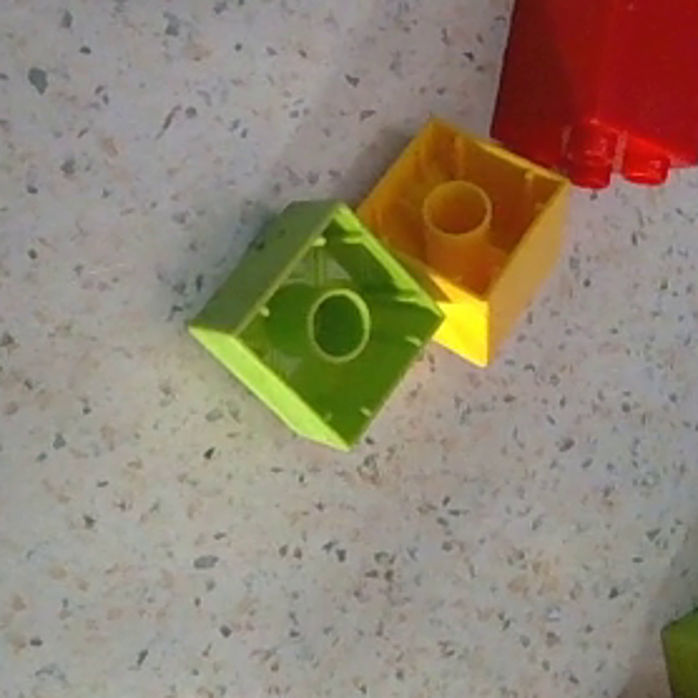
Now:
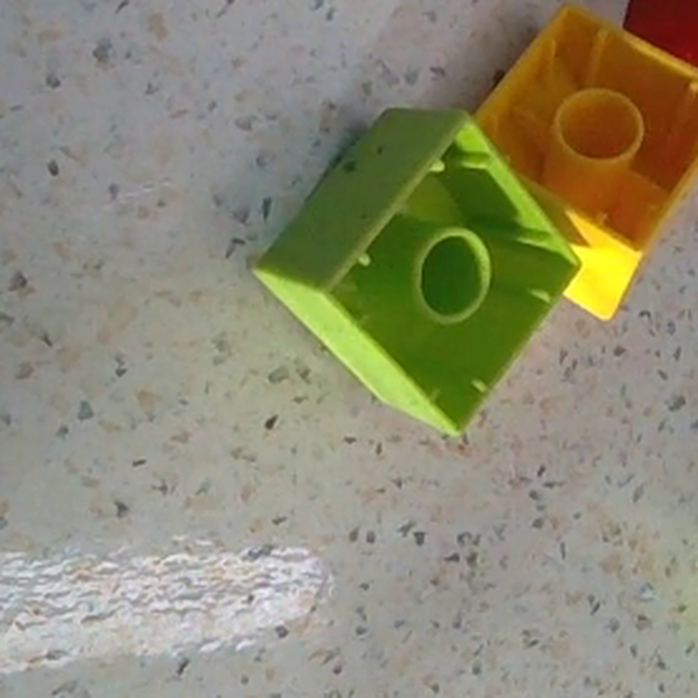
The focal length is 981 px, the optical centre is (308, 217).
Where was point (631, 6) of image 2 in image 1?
[495, 117]
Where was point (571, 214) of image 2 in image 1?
[434, 277]
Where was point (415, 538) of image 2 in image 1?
[337, 555]
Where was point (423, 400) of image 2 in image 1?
[320, 423]
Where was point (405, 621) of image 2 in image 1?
[333, 627]
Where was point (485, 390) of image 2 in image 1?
[371, 415]
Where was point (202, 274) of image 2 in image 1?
[149, 334]
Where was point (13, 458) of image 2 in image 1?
[3, 477]
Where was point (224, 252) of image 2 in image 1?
[166, 316]
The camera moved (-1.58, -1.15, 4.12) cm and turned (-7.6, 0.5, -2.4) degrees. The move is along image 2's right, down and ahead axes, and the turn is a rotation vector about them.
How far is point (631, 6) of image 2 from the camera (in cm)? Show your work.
Match in image 1: (495, 117)
Lens distortion: small
Without the rotation = (495, 117) rotated by (7.6, -0.5, 2.4) degrees = (497, -9)
Parallax in x = 497 - 631 = -134 px
Pixels from centre = 497 - 308 = 189 px
Depth = (focal length * move right - pixels from centre * move ahead) / parallax = (981 * (-1.58) - 189 * 4.12) / (-134) = (-1549.98 - 778.68) / (-134) = -2328.66 / (-134) = 17.4 cm
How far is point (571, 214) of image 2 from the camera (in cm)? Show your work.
Match in image 1: (434, 277)
Lens distortion: small
Without the rotation = (434, 277) rotated by (7.6, -0.5, 2.4) degrees = (425, 152)
Parallax in x = 425 - 571 = -146 px
Pixels from centre = 425 - 308 = 117 px
Depth = (focal length * move right - pixels from centre * move ahead) / parallax = (981 * (-1.58) - 117 * 4.12) / (-146) = (-1549.98 - 482.04) / (-146) = -2032.02 / (-146) = 13.9 cm
